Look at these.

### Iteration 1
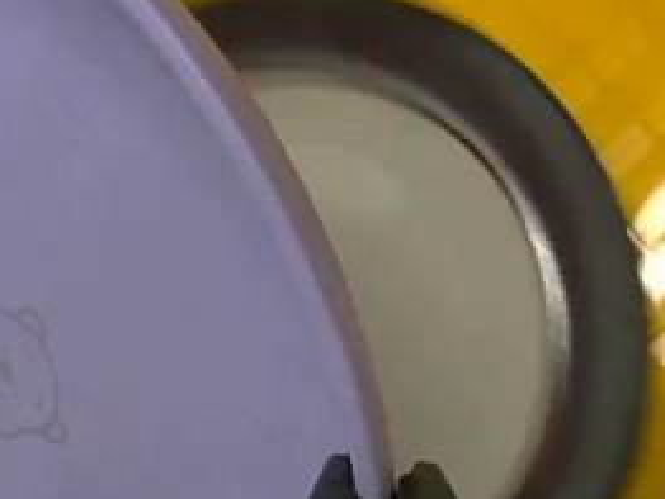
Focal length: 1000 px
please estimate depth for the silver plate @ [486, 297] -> approx. 30 cm
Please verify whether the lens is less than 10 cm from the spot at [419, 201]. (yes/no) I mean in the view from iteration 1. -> no
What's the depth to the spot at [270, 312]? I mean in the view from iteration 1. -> approx. 14 cm

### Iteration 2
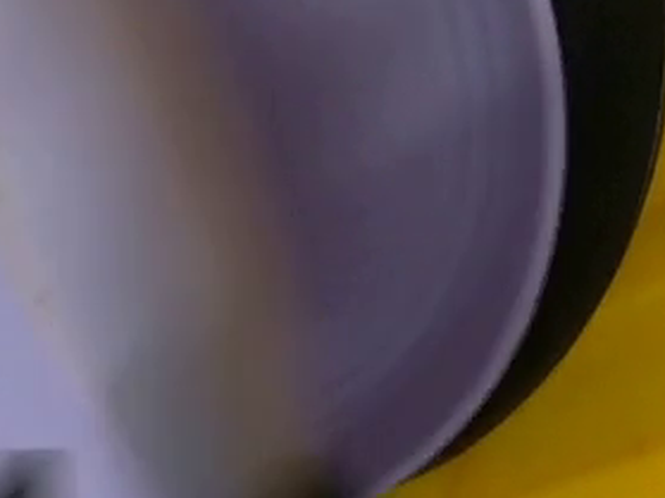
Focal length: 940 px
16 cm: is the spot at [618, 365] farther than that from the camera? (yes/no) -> yes
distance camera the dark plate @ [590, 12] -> approx. 17 cm
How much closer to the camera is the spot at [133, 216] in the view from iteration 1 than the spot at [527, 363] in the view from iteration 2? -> 4 cm
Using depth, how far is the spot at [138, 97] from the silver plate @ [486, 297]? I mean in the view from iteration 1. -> approx. 17 cm
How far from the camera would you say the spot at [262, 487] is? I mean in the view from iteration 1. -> approx. 16 cm
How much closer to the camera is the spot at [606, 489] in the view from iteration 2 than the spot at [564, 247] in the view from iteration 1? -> 9 cm
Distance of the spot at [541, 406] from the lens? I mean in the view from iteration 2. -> approx. 21 cm
